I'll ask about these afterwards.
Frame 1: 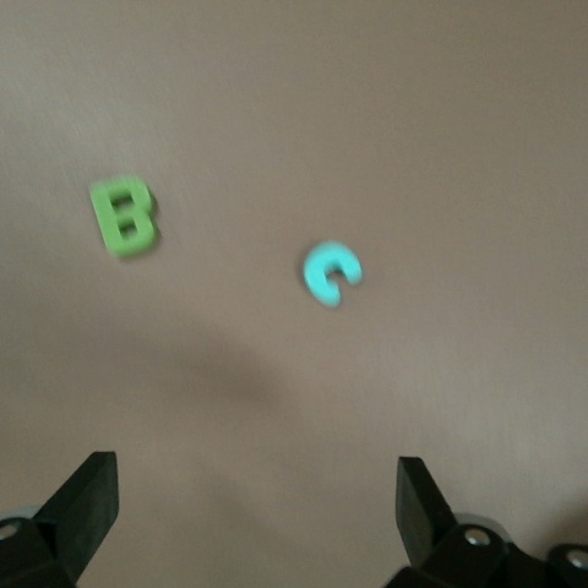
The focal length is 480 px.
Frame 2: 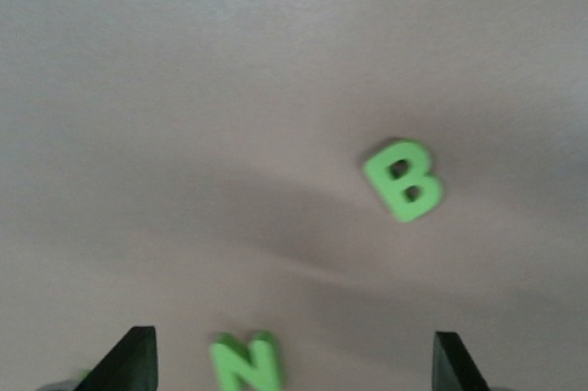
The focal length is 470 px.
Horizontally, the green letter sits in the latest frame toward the right.
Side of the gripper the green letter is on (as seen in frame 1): left
